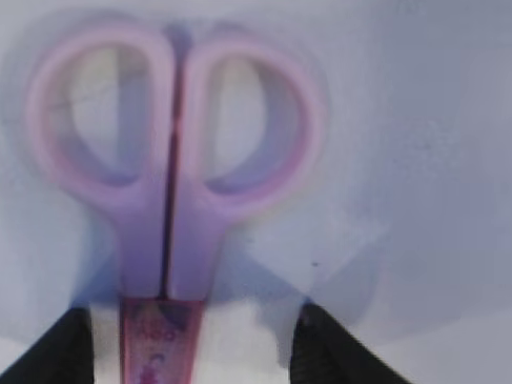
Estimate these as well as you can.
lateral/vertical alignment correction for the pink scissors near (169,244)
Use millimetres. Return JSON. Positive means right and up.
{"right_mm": -4, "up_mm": 25}

